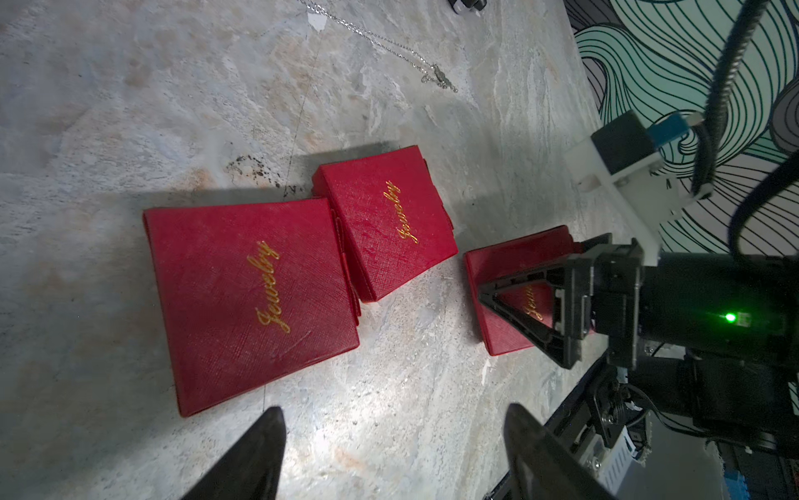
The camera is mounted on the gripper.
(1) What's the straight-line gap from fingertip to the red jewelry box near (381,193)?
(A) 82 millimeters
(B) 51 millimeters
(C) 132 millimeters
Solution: C
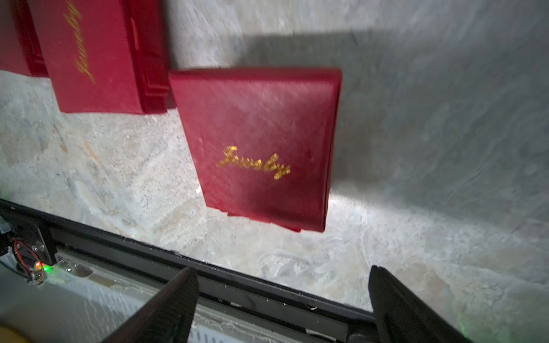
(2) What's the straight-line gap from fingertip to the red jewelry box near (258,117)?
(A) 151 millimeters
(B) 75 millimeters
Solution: B
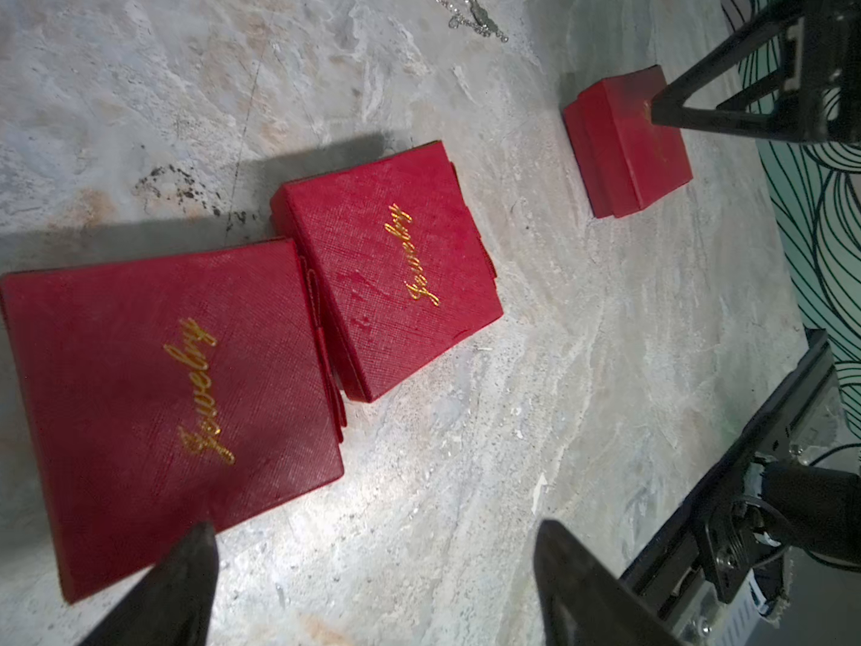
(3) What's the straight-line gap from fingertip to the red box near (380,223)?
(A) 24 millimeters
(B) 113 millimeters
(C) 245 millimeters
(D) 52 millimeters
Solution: B
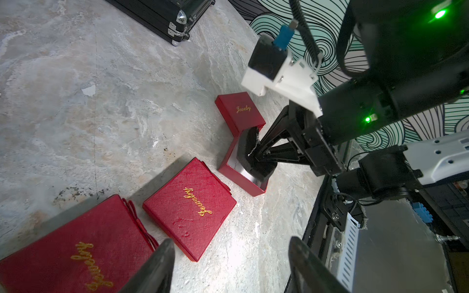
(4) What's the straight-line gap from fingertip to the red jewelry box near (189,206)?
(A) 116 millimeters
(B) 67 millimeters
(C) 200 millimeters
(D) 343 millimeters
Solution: A
